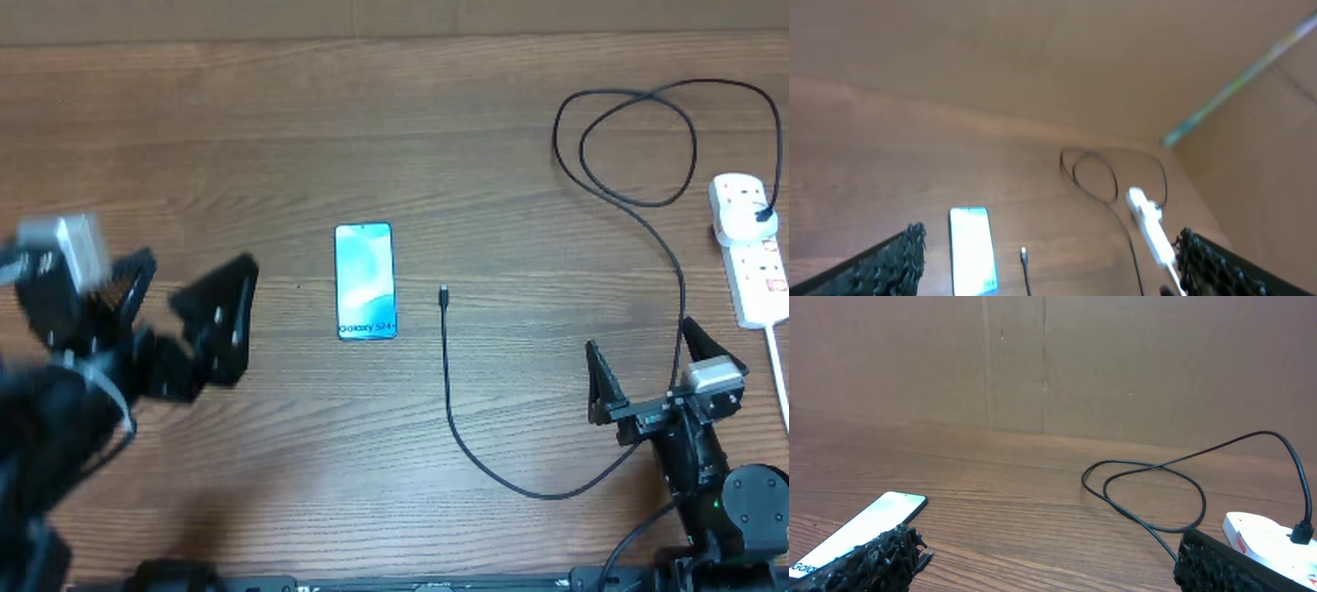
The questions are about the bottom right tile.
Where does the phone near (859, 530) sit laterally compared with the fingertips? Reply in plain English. It's 24.9 cm to the left.
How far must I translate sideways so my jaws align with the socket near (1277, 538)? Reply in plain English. It's 24.9 cm to the right.
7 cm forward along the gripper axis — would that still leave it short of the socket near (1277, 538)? Yes.
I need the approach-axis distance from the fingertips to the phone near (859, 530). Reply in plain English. Still 19.2 cm.
